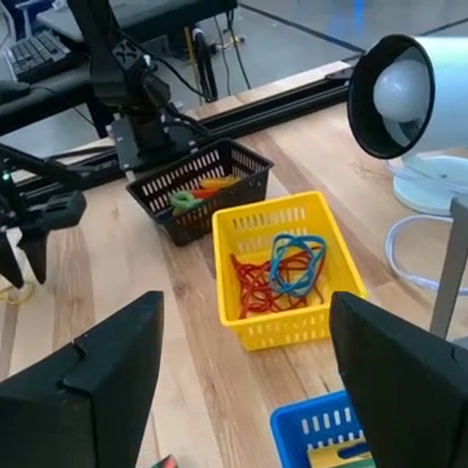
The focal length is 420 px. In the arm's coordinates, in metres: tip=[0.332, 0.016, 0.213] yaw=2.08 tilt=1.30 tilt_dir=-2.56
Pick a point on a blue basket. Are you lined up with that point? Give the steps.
Blue basket: pixel (315, 423)
Spot straight below the gripper: below the picture
Offset right in the picture ≈ 0.015 m
Offset up in the picture ≈ 0.068 m
Picture right, in the arm's axes = (cos(yaw), sin(yaw)) = (cos(2.08), sin(2.08)) = (-0.487, 0.873)
Picture up, in the arm's axes = (-sin(yaw), cos(yaw)) = (-0.873, -0.487)
Move = offset right × picture right + offset up × picture up = 0.015 × (-0.487, 0.873) + 0.068 × (-0.873, -0.487) = (-0.067, -0.020) m
Goal = tip + move = (0.332, 0.016) + (-0.067, -0.020) = (0.265, -0.004) m
Distance to move = √((-0.067)² + (-0.020)²) = 0.070 m
Lined up (within 0.02 m)? 0.070 ≥ 0.02, so no
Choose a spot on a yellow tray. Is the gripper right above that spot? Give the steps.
Yellow tray: pixel (248, 225)
Spot straight below the gripper: below the picture
Offset right in the picture ≈ -0.011 m
Offset up in the picture ≈ 0.290 m
Picture right, in the arm's axes = (cos(yaw), sin(yaw)) = (cos(2.08), sin(2.08)) = (-0.487, 0.873)
Picture up, in the arm's axes = (-sin(yaw), cos(yaw)) = (-0.873, -0.487)
Move = offset right × picture right + offset up × picture up = -0.011 × (-0.487, 0.873) + 0.290 × (-0.873, -0.487) = (-0.248, -0.151) m
Goal = tip + move = (0.332, 0.016) + (-0.248, -0.151) = (0.084, -0.135) m
Distance to move = √((-0.248)² + (-0.151)²) = 0.290 m
Lined up (within 0.02 m)? 0.290 ≥ 0.02, so no
